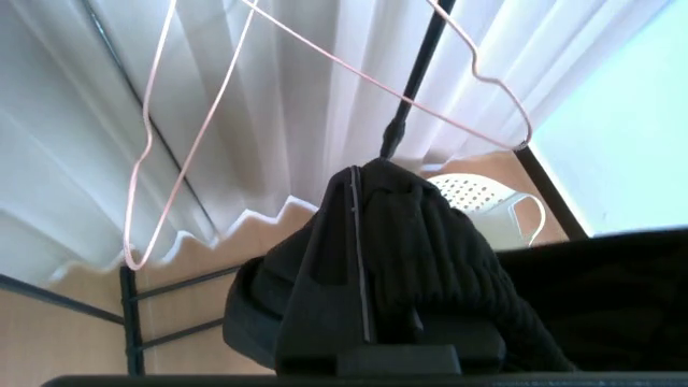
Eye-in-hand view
The surface at (546, 211) to the surface at (479, 42), how far, in mm? Format: JSON -> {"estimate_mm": 992}
The surface at (411, 154) to the surface at (194, 103), how far, in mm? Format: JSON -> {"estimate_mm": 817}
The surface at (177, 331) to the surface at (622, 79), how far, in mm? Format: JSON -> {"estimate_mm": 1692}
